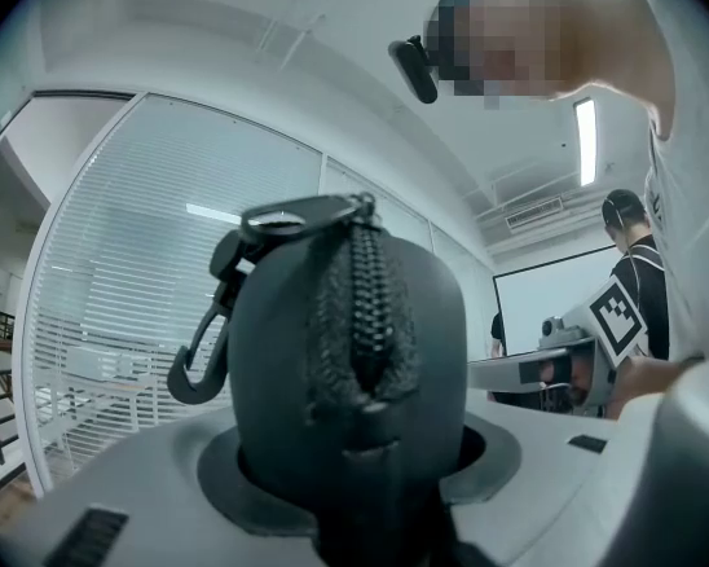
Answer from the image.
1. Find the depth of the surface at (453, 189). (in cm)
Somewhere near 269.1cm.
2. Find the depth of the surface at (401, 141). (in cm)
Somewhere near 197.6cm.
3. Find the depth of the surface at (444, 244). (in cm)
Somewhere near 190.2cm.
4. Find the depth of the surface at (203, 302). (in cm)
Somewhere near 59.1cm.
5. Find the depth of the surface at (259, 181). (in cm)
Somewhere near 83.4cm.
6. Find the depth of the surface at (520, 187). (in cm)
Somewhere near 236.0cm.
